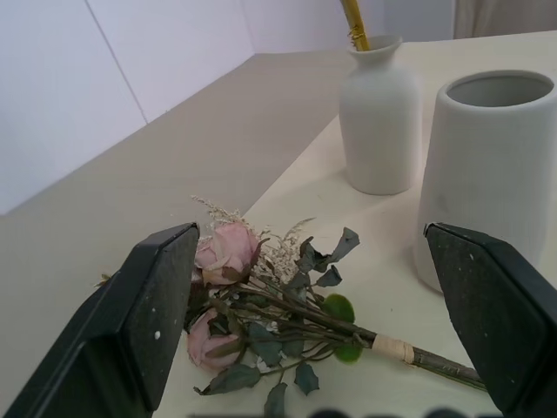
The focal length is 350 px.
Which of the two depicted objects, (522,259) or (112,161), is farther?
(112,161)

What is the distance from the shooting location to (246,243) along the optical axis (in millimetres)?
227

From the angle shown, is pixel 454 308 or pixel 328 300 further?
pixel 328 300

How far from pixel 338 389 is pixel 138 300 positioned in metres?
0.193

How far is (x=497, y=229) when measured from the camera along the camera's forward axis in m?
0.199

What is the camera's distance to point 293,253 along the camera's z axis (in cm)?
25.8

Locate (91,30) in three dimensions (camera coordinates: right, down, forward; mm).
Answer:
(-320, -310, 578)

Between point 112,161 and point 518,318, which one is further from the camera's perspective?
point 112,161

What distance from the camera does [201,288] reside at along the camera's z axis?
0.226 m

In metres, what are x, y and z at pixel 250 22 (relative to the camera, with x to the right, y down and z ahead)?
(-0.074, -0.497, 0.890)

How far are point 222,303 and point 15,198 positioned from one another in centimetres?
49.1

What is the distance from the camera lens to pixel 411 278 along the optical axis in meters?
0.264

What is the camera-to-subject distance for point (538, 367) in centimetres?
6.1

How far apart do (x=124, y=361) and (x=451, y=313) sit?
79 millimetres

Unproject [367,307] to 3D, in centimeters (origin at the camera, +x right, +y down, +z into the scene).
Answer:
(6.7, 7.2, 25.6)

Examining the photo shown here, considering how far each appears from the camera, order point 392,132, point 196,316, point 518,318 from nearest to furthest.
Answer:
point 518,318
point 196,316
point 392,132

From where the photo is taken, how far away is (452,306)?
9.0 cm

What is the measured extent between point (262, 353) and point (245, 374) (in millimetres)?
17

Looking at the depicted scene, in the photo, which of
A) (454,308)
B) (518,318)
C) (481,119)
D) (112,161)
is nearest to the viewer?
(518,318)

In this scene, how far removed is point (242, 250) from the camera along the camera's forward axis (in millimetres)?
223

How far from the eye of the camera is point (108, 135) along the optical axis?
635 millimetres

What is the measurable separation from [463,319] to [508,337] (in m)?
0.017

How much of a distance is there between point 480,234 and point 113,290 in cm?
8.3
